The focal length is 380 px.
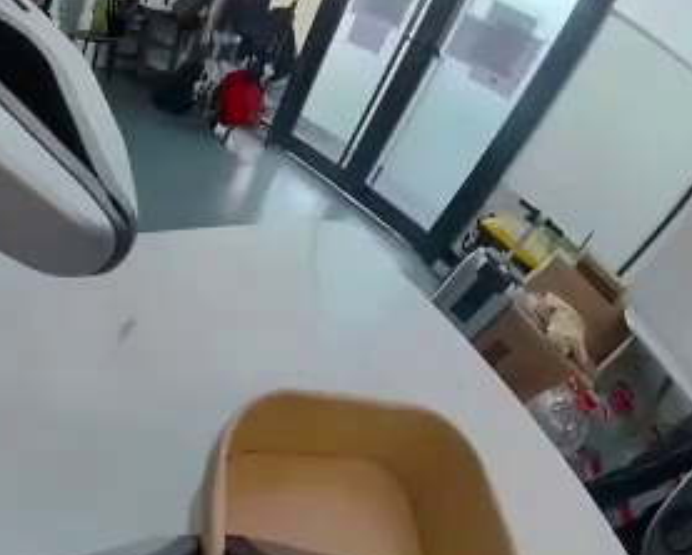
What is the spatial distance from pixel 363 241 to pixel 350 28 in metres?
2.869

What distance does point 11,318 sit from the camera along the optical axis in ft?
0.529

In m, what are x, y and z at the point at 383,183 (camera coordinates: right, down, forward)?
(0.281, -0.679, 2.884)

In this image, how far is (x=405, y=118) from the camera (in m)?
2.696

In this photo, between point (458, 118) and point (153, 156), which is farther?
point (458, 118)

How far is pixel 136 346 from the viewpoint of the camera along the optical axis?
0.198m

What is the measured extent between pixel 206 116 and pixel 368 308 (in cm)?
317.1

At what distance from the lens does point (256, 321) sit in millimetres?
271

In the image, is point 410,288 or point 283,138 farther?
point 283,138

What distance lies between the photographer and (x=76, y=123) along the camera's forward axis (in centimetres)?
9.2

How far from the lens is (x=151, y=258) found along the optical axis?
263 mm

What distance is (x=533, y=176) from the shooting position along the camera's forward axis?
2338 millimetres

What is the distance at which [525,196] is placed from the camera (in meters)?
2.383

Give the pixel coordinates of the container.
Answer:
(355, 483)

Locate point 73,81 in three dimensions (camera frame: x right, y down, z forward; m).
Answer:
(-0.081, -0.069, 0.097)

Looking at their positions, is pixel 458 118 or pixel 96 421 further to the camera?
pixel 458 118

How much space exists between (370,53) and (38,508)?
3113 mm

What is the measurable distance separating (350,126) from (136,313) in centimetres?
292.8
